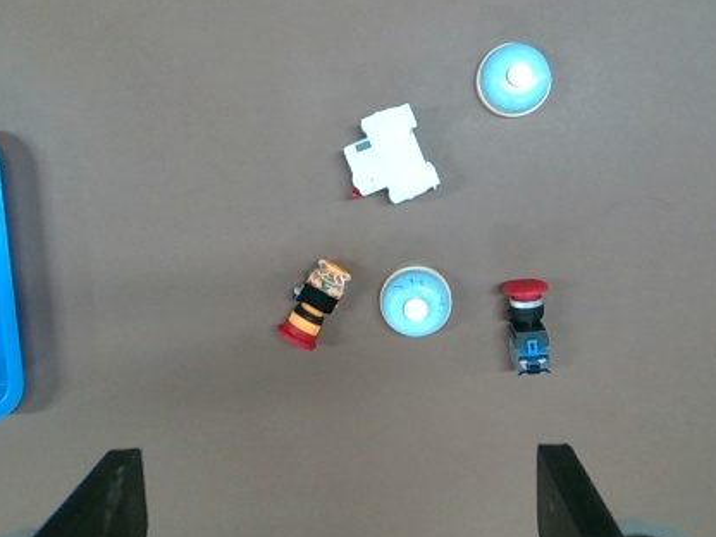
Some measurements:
The spot at pixel <55, 102> lies at roughly 60.4cm from the camera.
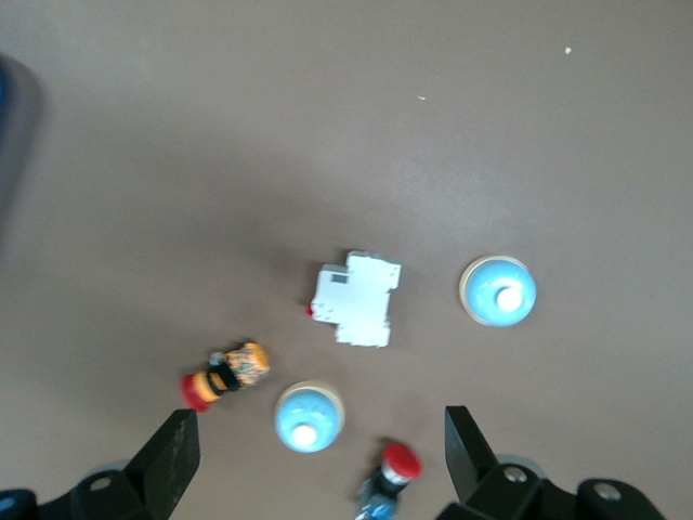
The spot at pixel <636, 231> lies at roughly 37.3cm from the camera.
